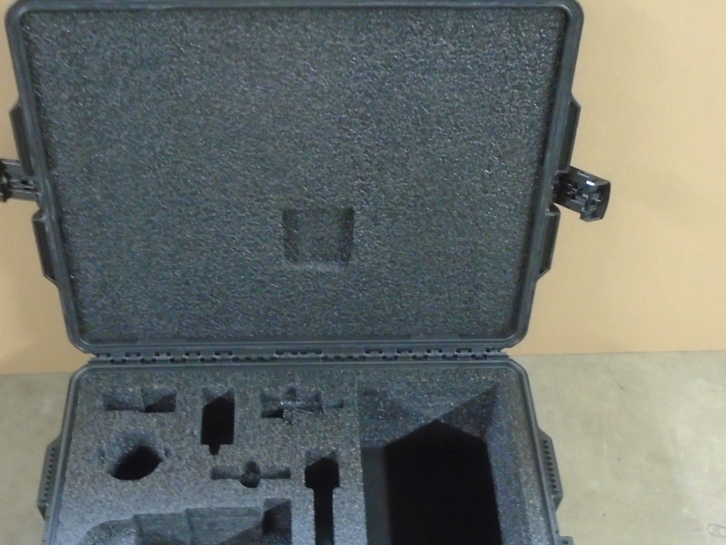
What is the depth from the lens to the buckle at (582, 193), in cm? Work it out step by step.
Opposite edges: (555, 184), (607, 205)
Physical size across the view ≈ 6.5 cm
Size in the image = sqrt((607 - 555)^2 + (205 - 184)^2) = 56 px
Focal length ≈ 960 px
Depth = focal length * physical size / size in the image = 960 * 6.5 / 56 = 111.4 cm
